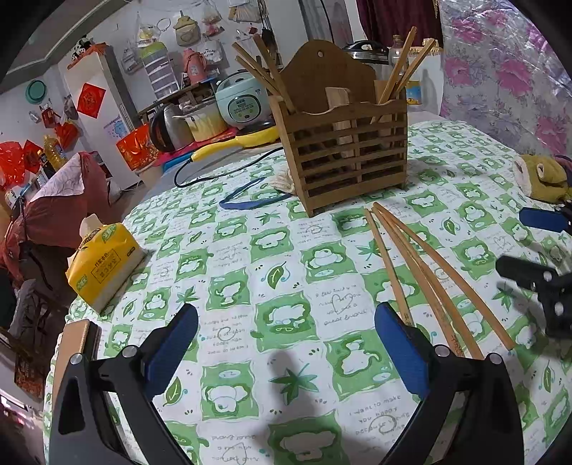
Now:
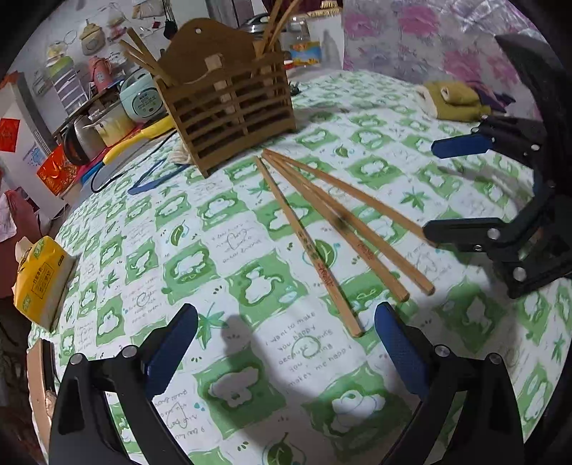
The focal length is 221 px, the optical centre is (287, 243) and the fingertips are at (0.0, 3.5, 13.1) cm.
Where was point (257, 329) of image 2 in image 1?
[345, 399]
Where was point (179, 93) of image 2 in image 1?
[299, 122]
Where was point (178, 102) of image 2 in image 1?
[297, 132]
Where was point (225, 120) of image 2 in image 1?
[341, 163]
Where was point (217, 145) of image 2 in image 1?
[329, 187]
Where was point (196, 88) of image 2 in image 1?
[318, 122]
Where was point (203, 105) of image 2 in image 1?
[323, 142]
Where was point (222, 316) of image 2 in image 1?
[314, 379]
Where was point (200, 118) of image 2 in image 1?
[318, 156]
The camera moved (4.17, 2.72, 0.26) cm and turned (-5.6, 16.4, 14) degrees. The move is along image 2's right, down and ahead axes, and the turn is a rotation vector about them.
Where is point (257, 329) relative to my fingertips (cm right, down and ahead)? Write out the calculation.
In image 1: (345, 399)
Lens distortion: too large to triangulate
Depth ≈ 12.3 cm
Right of the camera ≈ -1.7 cm
Down from the camera ≈ 5.0 cm
From the fingertips = (right, down, depth) − fingertips = (-1.7, 5.0, 12.3) − (0.0, 3.5, 13.1) = (-1.7, 1.5, -0.8) cm
If I closed now, would that point be between the fingertips? maybe
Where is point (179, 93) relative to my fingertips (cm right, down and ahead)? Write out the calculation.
In image 1: (299, 122)
Lens distortion: too large to triangulate
Depth ≈ 16.3 cm
Right of the camera ≈ -10.8 cm
Down from the camera ≈ -15.1 cm
From the fingertips = (right, down, depth) − fingertips = (-10.8, -15.1, 16.3) − (0.0, 3.5, 13.1) = (-10.8, -18.6, 3.2) cm
If I closed now, would that point be between the fingertips? no
